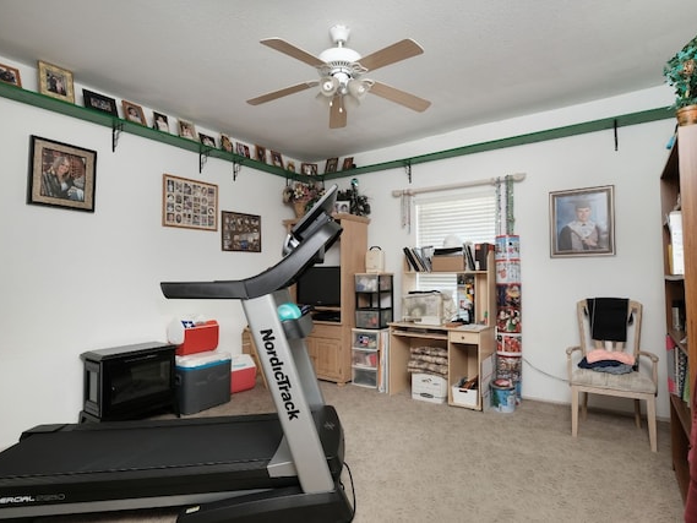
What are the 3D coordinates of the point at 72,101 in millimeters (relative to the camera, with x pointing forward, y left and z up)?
(2828, 2014, 1175)

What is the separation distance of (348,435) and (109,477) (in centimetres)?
149

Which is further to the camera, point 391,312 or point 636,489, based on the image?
point 391,312

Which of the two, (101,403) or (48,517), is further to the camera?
(101,403)

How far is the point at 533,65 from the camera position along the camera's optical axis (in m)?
2.72

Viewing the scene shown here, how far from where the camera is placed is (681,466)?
2033 mm

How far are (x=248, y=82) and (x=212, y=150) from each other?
101cm

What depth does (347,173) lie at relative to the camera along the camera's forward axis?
4.63 meters

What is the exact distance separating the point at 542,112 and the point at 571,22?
133 centimetres

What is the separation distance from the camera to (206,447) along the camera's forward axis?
2.00m

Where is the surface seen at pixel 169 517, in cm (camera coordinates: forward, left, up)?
(187, 87, -124)

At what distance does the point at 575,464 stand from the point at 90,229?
12.3ft

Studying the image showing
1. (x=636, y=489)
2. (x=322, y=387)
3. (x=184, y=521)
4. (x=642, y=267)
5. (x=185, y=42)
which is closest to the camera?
(x=184, y=521)

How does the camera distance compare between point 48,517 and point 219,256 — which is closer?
point 48,517

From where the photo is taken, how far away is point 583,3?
2083 millimetres

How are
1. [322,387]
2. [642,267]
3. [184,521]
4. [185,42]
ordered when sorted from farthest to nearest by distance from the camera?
[322,387] → [642,267] → [185,42] → [184,521]

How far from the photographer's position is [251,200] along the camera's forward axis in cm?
433

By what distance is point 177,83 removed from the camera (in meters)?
3.01

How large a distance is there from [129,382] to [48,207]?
1.40 metres

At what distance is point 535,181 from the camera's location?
11.5 feet

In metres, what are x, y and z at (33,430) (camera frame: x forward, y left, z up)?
(2.23, 1.81, -0.97)

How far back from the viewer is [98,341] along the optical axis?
3.03 m

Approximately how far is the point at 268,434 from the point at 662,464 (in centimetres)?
233
